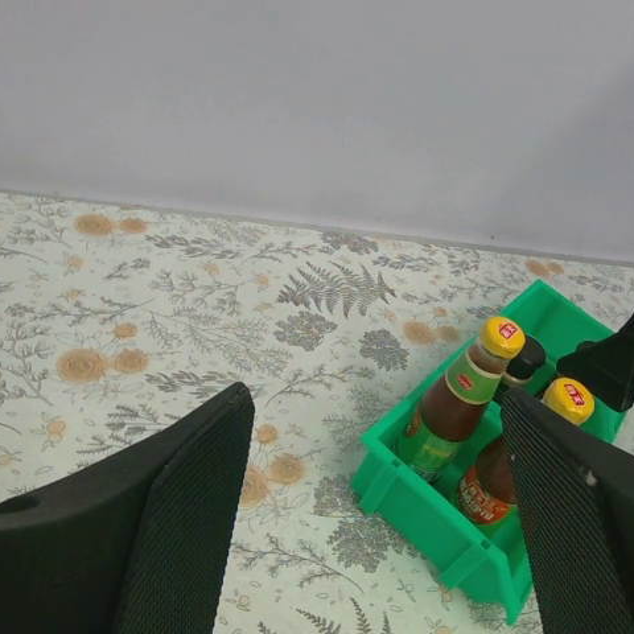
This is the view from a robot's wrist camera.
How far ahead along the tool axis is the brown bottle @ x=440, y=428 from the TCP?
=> 0.151 m along the approach axis.
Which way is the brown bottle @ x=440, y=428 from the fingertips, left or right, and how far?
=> Best guess: 0.045 m to the right.
